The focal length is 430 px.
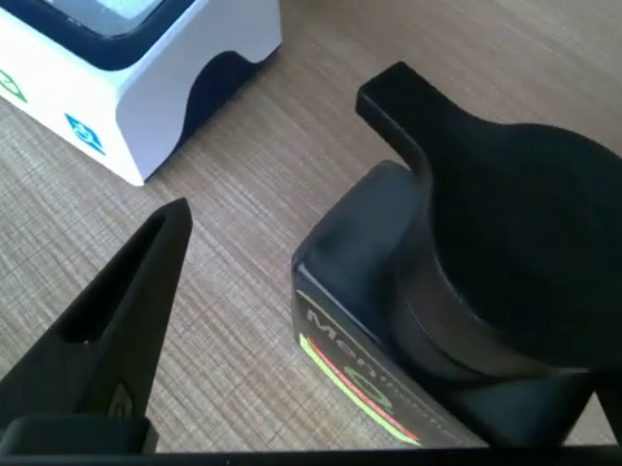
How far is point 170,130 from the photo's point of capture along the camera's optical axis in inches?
7.31

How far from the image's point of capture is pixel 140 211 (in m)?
0.191

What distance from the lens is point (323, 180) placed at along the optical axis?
0.203 meters

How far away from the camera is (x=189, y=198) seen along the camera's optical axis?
7.67 inches

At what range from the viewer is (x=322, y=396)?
167mm

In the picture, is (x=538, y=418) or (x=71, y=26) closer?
(x=538, y=418)

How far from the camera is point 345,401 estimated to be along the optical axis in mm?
166

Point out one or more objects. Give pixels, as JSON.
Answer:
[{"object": "black bottle", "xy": [517, 271]}]

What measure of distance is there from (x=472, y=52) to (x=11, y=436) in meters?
0.259

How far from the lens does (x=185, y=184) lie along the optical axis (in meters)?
0.197

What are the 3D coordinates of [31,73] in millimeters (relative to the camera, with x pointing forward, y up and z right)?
(163, 61, -107)

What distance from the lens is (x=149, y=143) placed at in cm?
17.9

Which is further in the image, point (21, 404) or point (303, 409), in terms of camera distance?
point (303, 409)

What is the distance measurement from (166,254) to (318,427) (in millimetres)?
99

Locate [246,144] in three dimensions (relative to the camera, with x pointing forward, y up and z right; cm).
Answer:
(20.8, 4.4, -3.1)

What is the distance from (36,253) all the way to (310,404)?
13.1cm

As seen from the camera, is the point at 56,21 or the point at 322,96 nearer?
the point at 56,21

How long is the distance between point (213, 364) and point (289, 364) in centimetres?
3.0
